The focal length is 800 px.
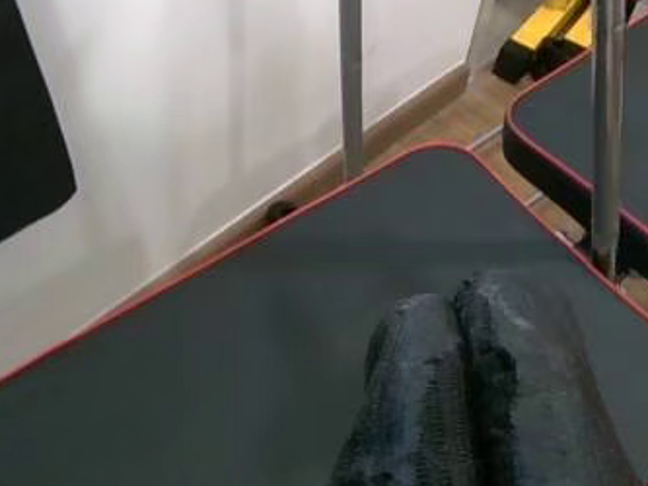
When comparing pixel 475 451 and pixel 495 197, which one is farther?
pixel 495 197

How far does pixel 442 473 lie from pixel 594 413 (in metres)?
0.016

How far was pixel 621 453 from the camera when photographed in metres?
0.069

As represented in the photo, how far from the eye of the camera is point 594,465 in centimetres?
6.6

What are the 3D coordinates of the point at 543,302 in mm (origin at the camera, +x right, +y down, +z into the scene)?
(25, 7, 88)

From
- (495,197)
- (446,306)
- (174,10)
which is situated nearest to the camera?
(446,306)

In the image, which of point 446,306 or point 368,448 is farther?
point 446,306

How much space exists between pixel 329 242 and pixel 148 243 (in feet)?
1.450

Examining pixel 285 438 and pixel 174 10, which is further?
pixel 174 10

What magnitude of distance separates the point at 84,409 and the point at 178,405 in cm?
5.1

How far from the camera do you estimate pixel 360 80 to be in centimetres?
77.0

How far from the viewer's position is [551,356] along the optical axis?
77mm

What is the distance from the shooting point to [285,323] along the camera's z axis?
1.652ft

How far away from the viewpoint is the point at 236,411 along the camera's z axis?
469mm

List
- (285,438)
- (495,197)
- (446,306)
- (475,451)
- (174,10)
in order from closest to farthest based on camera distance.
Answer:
(475,451)
(446,306)
(285,438)
(495,197)
(174,10)

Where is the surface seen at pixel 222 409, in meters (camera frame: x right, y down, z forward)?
(-0.056, 0.095, 0.470)

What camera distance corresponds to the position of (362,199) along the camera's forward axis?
56.7cm

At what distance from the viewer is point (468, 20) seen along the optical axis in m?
1.171

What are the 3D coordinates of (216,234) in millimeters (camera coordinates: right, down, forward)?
(-132, -13, 1029)

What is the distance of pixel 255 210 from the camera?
1.060 metres

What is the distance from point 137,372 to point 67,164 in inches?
10.41

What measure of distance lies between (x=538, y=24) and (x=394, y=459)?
4.486ft

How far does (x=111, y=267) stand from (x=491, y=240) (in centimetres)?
50.6
